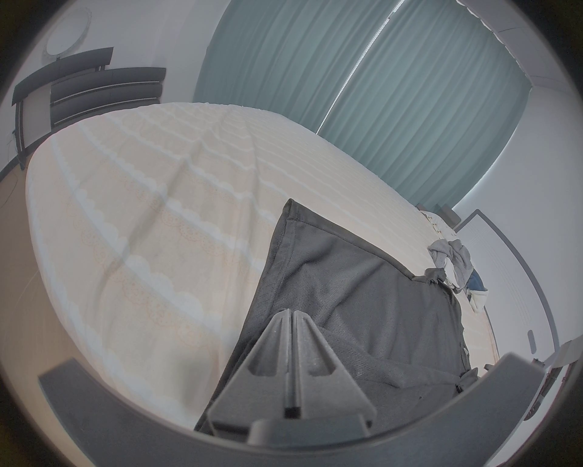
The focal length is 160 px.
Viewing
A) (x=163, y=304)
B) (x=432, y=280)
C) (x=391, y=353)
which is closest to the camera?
(x=163, y=304)

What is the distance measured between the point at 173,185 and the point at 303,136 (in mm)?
740

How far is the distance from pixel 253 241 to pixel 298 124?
116.0 centimetres

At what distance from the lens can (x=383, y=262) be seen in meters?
0.272

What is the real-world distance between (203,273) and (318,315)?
0.115 metres

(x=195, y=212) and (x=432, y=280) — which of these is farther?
(x=432, y=280)

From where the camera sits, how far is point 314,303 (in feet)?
0.497

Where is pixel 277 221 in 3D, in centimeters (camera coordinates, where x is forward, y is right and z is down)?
(21.8, -1.8, -1.8)

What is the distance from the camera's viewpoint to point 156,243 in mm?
123

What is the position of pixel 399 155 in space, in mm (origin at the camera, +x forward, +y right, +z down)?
(1236, 1044, -754)

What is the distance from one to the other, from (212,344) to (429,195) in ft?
6.772

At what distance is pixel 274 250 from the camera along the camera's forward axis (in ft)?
0.587

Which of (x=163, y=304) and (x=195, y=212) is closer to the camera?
(x=163, y=304)

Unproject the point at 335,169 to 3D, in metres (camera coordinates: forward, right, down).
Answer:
(0.549, 0.165, -0.240)

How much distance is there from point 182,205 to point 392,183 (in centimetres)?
179.0

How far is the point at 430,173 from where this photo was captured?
121.0cm

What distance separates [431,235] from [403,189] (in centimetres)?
84.6

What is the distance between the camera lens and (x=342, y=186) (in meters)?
0.457

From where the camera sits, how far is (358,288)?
7.75 inches

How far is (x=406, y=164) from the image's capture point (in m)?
1.256

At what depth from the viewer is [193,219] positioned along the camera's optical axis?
159mm

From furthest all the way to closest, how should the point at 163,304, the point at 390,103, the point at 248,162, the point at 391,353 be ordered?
the point at 390,103, the point at 248,162, the point at 391,353, the point at 163,304

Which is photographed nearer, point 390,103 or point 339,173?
point 339,173
